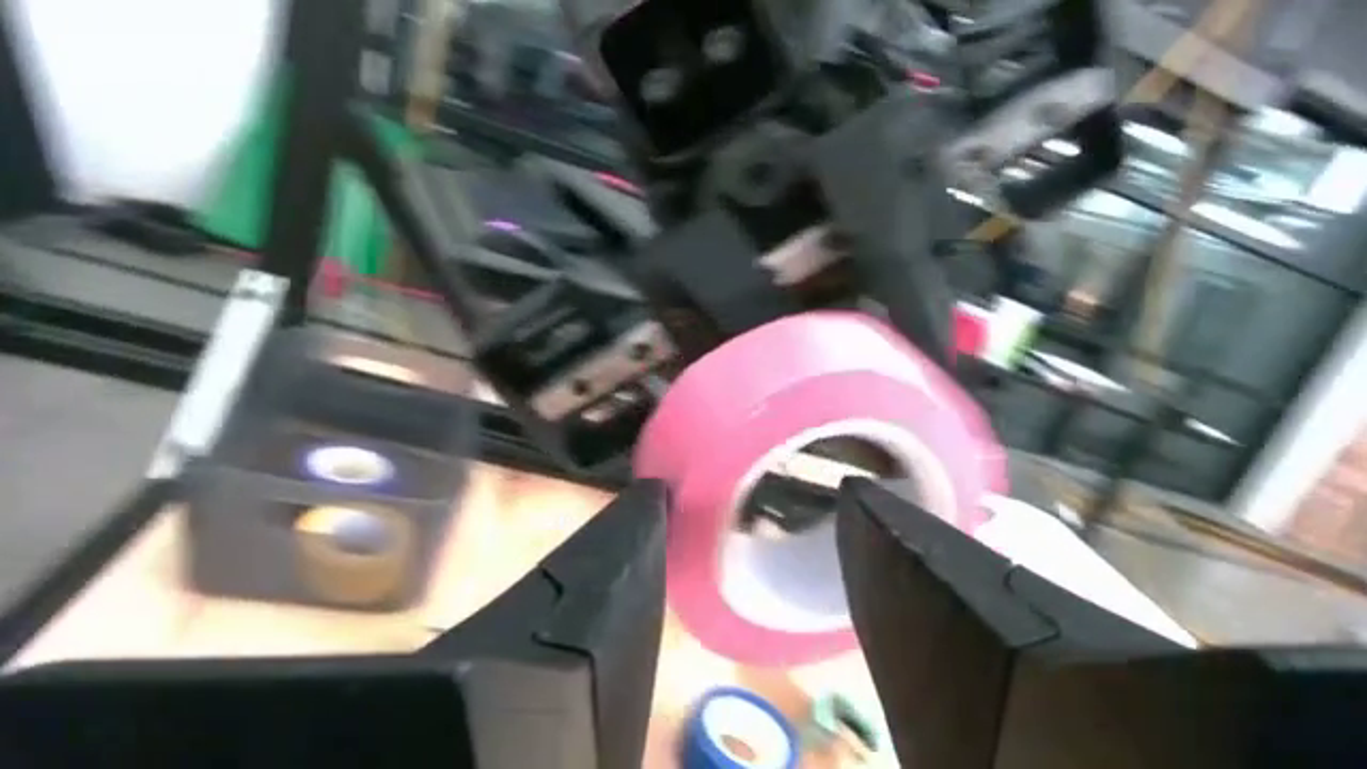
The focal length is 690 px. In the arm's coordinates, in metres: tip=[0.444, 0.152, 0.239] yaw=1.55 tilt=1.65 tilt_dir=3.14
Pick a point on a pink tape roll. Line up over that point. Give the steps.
Pink tape roll: at (819, 377)
Spot straight below the gripper: (764, 501)
Offset right in the picture: about 0.003 m
Offset up in the picture: about 0.003 m
Picture right, in the arm's axes = (cos(yaw), sin(yaw)) = (cos(1.55), sin(1.55)) = (0.021, 1.000)
Picture up, in the arm's axes = (-sin(yaw), cos(yaw)) = (-1.000, 0.021)
Move = offset right * picture right + offset up * picture up = 0.003 * (0.021, 1.000) + 0.003 * (-1.000, 0.021) = (-0.003, 0.003) m
Goal = tip + move = (0.444, 0.152) + (-0.003, 0.003) = (0.441, 0.155) m
Distance to move = sqrt((-0.003)^2 + 0.003^2) = 0.004 m
Lined up before the move (within 0.02 m)? 0.004 < 0.02, so yes
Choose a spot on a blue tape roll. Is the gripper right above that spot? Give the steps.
Blue tape roll: at (737, 729)
Spot straight below the gripper: (764, 501)
Offset right in the picture: about 0.081 m (measured parallel to the ground, though from here the point appears left of the landing spot)
Offset up in the picture: about 0.212 m (measured parallel to the ground, though from here the point appears below the landing spot)
Picture right, in the arm's axes = (cos(yaw), sin(yaw)) = (cos(1.55), sin(1.55)) = (0.021, 1.000)
Picture up, in the arm's axes = (-sin(yaw), cos(yaw)) = (-1.000, 0.021)
Move = offset right * picture right + offset up * picture up = 0.081 * (0.021, 1.000) + 0.212 * (-1.000, 0.021) = (-0.210, 0.085) m
Goal = tip + move = (0.444, 0.152) + (-0.210, 0.085) = (0.234, 0.237) m
Distance to move = sqrt((-0.210)^2 + 0.085^2) = 0.227 m
Lined up (within 0.02 m)? 0.227 >= 0.02, so no
